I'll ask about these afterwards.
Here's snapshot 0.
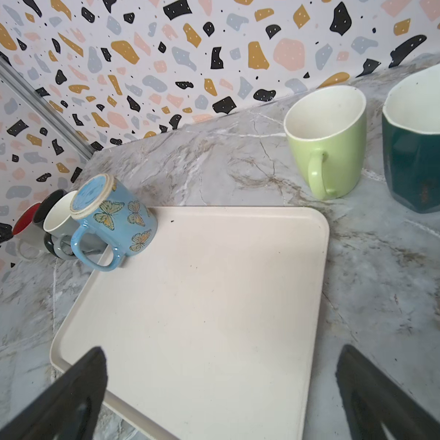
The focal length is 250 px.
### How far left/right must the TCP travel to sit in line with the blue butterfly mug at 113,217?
left: 167 mm

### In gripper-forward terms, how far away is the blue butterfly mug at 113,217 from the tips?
around 269 mm

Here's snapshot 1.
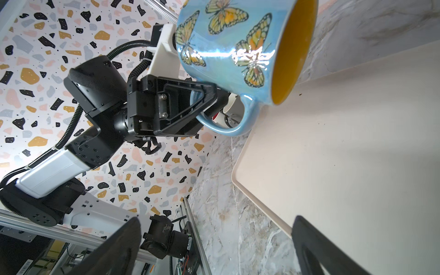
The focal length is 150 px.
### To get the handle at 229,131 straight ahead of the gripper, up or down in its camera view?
up

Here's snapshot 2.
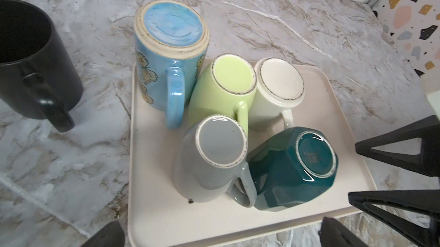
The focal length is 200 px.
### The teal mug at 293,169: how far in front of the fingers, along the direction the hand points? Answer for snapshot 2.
around 89 mm

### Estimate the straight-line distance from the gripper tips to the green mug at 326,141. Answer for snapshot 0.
around 214 mm

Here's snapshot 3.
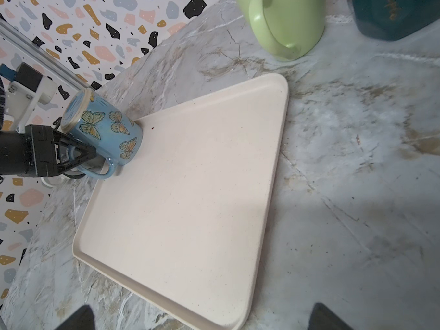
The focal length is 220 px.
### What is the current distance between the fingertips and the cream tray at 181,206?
around 195 mm

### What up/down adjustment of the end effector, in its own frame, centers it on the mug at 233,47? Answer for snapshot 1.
up: 92 mm

